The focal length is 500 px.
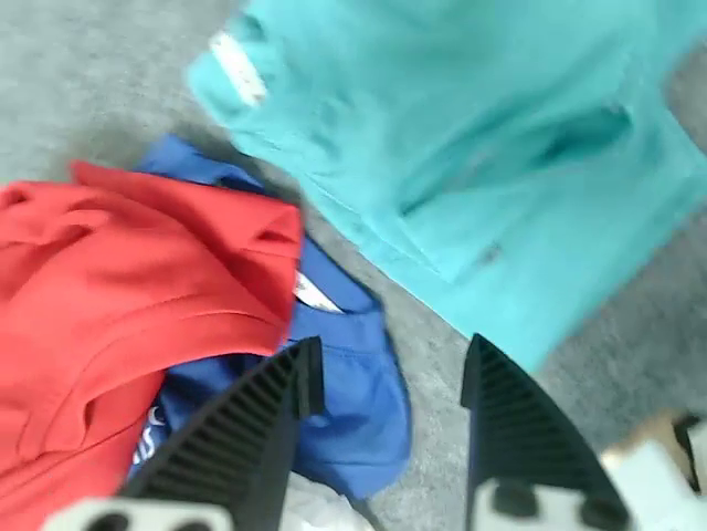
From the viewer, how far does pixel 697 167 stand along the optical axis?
0.681 ft

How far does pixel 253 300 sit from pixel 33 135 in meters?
0.184

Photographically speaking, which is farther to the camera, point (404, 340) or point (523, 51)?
point (404, 340)

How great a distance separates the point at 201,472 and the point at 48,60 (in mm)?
294

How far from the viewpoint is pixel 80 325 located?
0.209 m

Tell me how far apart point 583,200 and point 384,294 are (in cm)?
10.2

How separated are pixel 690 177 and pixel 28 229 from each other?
295 millimetres

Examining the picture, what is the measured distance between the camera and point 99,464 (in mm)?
223

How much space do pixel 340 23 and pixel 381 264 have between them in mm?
114

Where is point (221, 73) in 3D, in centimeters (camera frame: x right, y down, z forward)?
(-6.2, -9.2, 23.8)

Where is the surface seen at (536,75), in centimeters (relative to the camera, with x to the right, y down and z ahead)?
(7.9, -8.1, 21.3)

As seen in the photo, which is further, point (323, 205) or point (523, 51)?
point (323, 205)

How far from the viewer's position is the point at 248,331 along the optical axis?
21.9cm

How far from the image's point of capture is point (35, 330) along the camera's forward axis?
0.695ft

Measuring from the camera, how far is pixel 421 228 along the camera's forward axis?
0.800 feet

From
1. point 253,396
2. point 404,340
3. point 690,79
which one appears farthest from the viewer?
point 404,340

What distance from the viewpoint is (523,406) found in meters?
0.100

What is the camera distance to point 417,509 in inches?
10.58

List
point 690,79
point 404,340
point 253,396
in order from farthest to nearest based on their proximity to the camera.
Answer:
1. point 404,340
2. point 690,79
3. point 253,396

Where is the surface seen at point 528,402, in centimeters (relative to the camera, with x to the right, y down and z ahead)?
(3.6, 2.7, 10.1)

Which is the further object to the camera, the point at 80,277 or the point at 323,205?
the point at 323,205

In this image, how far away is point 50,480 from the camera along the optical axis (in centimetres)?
21.5
